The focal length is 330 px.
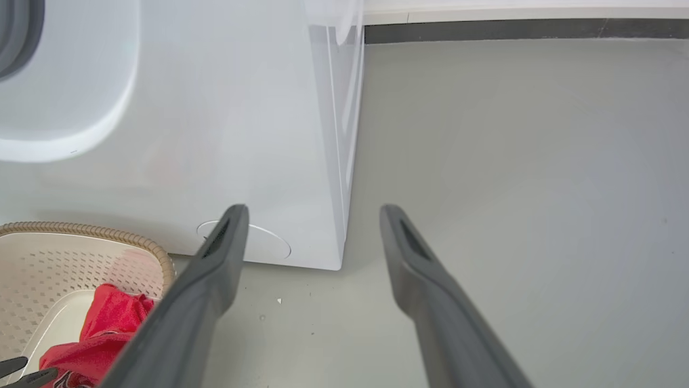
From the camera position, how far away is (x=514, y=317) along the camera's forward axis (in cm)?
42.1

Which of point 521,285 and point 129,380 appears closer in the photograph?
point 129,380

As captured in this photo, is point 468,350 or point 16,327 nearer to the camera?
point 468,350

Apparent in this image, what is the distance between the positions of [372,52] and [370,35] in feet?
0.153

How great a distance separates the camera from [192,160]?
266 mm

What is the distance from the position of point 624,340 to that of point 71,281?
707mm

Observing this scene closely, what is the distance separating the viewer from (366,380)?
384mm

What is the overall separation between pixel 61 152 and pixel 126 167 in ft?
0.219

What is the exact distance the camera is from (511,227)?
492 millimetres

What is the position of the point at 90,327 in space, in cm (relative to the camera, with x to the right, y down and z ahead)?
(-31.9, 16.9, 37.9)

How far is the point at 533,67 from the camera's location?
27.40 inches

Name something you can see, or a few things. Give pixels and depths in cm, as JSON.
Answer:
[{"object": "dark skirting strip", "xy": [520, 28], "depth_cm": 73.5}, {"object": "smooth grey floor", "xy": [553, 226], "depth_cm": 48.9}, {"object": "white front-loading washing machine", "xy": [215, 125], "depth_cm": 23.1}]

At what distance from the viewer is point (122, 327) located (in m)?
0.374

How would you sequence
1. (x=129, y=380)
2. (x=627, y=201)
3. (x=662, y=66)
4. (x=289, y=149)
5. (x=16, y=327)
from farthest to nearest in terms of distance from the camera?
(x=662, y=66), (x=627, y=201), (x=16, y=327), (x=289, y=149), (x=129, y=380)

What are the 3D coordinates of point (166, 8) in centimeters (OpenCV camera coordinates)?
(-9.3, -9.8, 16.4)

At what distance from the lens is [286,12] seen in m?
0.164

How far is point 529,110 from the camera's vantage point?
625 millimetres

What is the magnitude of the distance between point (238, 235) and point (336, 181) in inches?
8.99
